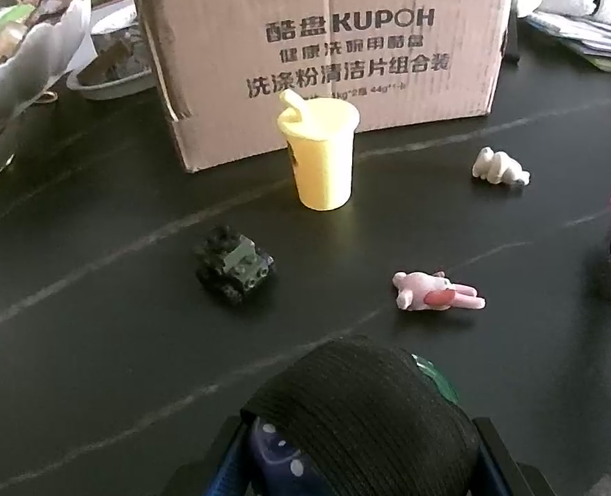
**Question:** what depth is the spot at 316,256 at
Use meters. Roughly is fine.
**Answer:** Approximately 0.22 meters

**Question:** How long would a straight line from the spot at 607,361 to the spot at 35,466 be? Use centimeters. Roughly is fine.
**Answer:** Approximately 28 centimeters

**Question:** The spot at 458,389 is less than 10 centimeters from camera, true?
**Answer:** No

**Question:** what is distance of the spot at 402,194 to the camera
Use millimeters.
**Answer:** Approximately 250 millimeters

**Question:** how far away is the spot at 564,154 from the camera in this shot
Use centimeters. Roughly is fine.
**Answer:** Approximately 27 centimeters

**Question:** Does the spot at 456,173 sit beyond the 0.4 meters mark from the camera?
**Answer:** No

